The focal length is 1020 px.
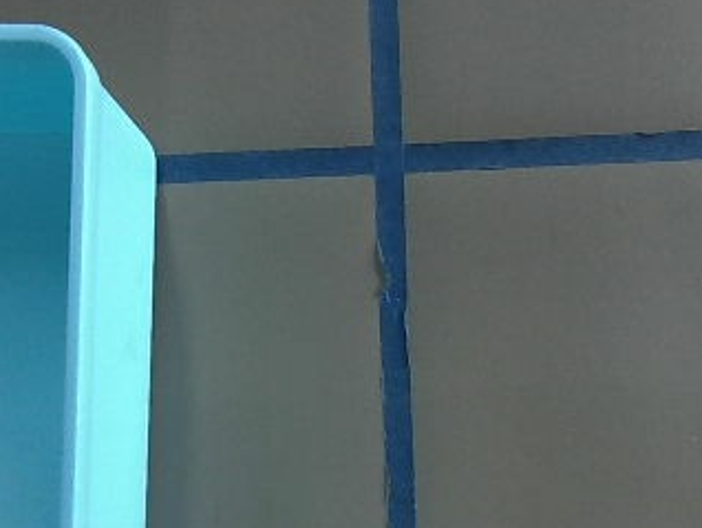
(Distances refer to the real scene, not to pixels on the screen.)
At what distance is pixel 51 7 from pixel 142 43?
1.39 inches

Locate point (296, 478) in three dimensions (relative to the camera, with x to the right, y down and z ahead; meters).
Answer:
(-0.019, 0.076, 0.359)

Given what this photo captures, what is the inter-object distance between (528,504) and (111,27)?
225 mm

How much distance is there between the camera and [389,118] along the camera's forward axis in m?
0.36

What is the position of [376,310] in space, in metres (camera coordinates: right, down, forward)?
(0.009, 0.016, 0.361)

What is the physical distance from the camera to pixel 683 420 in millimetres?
353

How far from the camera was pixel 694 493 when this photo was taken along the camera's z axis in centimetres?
35.1

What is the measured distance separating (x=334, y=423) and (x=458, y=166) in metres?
0.10

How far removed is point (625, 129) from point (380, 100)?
8.7 centimetres

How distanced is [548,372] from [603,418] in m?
0.03

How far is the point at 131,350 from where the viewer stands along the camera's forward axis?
33.3 centimetres

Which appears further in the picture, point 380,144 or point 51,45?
point 380,144

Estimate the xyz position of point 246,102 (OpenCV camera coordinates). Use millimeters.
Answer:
(-37, -57, 367)

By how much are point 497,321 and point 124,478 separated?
0.448 feet

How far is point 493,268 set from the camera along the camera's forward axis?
0.36 metres

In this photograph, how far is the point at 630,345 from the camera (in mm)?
355

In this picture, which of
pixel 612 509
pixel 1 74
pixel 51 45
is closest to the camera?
pixel 51 45

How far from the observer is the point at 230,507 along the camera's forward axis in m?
0.36

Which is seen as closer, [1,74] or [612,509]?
[1,74]

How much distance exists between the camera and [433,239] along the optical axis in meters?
0.36

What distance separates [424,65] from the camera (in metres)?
0.36

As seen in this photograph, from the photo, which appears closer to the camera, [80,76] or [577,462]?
[80,76]

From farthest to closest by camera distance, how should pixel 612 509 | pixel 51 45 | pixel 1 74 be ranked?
pixel 612 509, pixel 1 74, pixel 51 45
